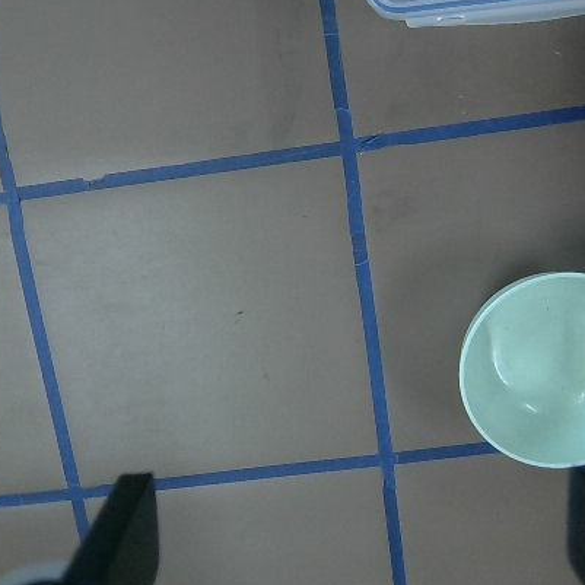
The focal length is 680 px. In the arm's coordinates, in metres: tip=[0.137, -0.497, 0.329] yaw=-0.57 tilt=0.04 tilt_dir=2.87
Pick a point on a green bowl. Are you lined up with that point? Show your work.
Green bowl: at (562, 353)
Spot straight below the gripper: (344, 263)
Gap right in the image ~ 0.157 m
Gap up in the image ~ -0.069 m
Image right, in the arm's axes = (cos(yaw), sin(yaw)) = (cos(-0.57), sin(-0.57)) = (0.842, -0.540)
Image up, in the arm's axes = (-sin(yaw), cos(yaw)) = (0.540, 0.842)
Move = gap right * image right + gap up * image up = 0.157 * (0.842, -0.540) + (-0.069) * (0.540, 0.842) = (0.095, -0.143) m
Goal = tip + move = (0.137, -0.497) + (0.095, -0.143) = (0.232, -0.640) m
Length of the move = sqrt(0.095**2 + (-0.143)**2) = 0.172 m
Lined up (within 0.02 m)? 0.172 >= 0.02, so no
